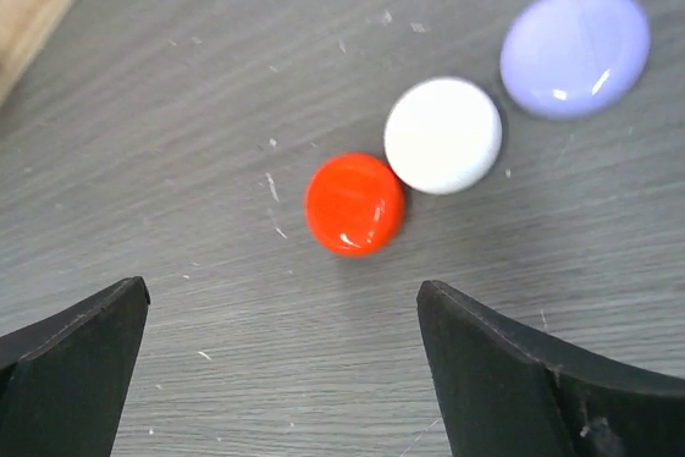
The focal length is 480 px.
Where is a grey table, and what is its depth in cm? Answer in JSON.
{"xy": [149, 155], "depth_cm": 32.2}
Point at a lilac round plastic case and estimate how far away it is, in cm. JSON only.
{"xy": [575, 50], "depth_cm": 17.2}
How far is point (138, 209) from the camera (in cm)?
32.9
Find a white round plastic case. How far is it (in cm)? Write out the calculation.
Location: (443, 137)
Endpoints: (400, 178), (485, 93)
Apparent span = sqrt((485 - 400)**2 + (178 - 93)**2) = 120 px
Physical span ~ 4.8 cm
Depth = focal length * physical span / apparent span = 480 * 4.8 / 120 = 19.2 cm
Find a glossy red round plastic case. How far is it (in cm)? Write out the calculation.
Location: (355, 204)
Endpoints: (355, 153), (355, 255)
Apparent span = 255 - 153 = 102 px
Physical span ~ 4.7 cm
Depth = focal length * physical span / apparent span = 480 * 4.7 / 102 = 22.1 cm
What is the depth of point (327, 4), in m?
0.249
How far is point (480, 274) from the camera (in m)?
0.210
